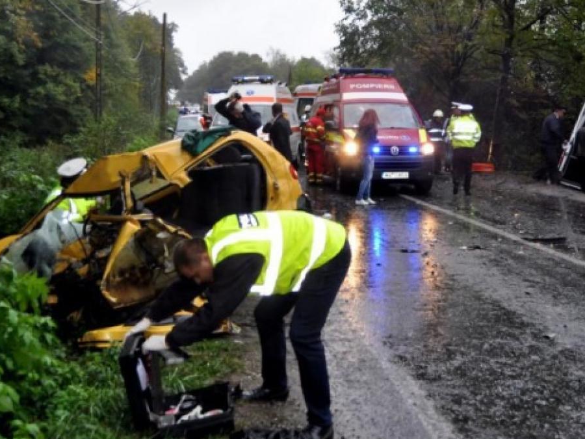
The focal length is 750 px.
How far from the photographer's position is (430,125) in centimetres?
1934

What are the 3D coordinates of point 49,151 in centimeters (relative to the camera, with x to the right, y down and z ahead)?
(-545, -153, 1713)

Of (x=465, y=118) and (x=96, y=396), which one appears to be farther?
(x=465, y=118)

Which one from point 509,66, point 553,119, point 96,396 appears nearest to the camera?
point 96,396

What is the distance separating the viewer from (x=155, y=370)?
4.25 metres

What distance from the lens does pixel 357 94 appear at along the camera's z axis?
16190 millimetres

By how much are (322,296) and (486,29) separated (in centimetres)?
1958

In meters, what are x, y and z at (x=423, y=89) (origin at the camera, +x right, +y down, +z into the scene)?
(4.74, -4.71, 27.12)

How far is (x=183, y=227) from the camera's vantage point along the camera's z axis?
7.70 metres

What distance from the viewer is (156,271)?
6.32 meters

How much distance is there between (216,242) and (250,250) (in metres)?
0.20

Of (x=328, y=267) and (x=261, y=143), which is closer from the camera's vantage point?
(x=328, y=267)

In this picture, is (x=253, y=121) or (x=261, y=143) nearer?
(x=261, y=143)

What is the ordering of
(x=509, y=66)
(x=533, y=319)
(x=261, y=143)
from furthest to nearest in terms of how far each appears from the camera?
(x=509, y=66)
(x=261, y=143)
(x=533, y=319)

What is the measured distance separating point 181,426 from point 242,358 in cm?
156

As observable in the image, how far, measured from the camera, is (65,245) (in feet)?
22.4

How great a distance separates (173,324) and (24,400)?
130 cm

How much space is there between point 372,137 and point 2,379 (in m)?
10.5

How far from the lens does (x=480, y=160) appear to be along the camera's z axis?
930 inches

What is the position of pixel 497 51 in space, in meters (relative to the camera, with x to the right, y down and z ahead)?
(5.91, -4.86, 21.52)

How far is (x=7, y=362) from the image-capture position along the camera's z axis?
4074mm

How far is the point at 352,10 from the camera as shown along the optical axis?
29209 millimetres

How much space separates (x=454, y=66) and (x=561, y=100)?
3641 mm
